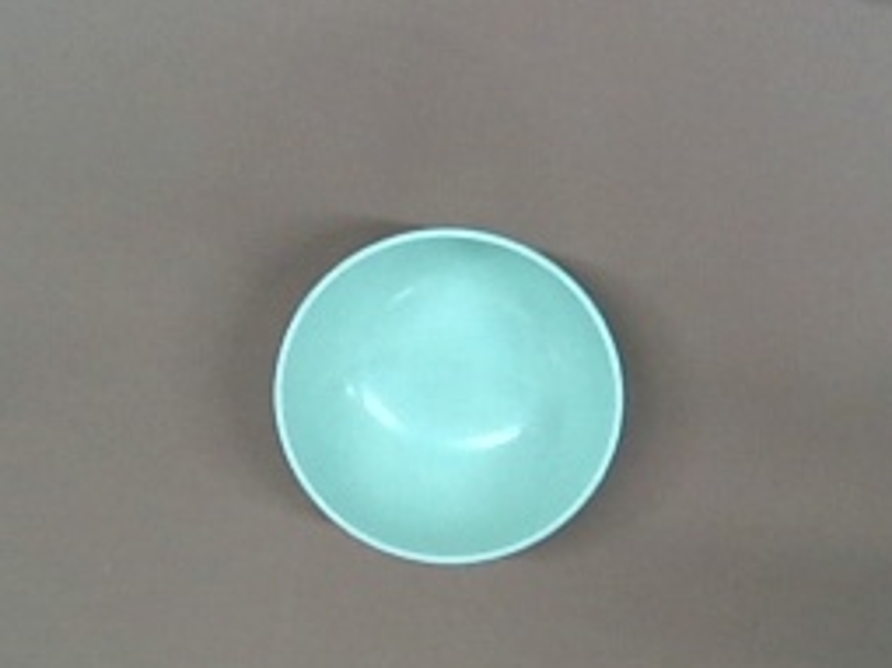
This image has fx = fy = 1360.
How far is the green bowl located at (449,382) from me, looking through this camera? Use inches. Answer: 22.5 inches.
How wide is the green bowl located at (449,382), so I know how far to open the claw? Use inches. Answer: 5.3 inches.
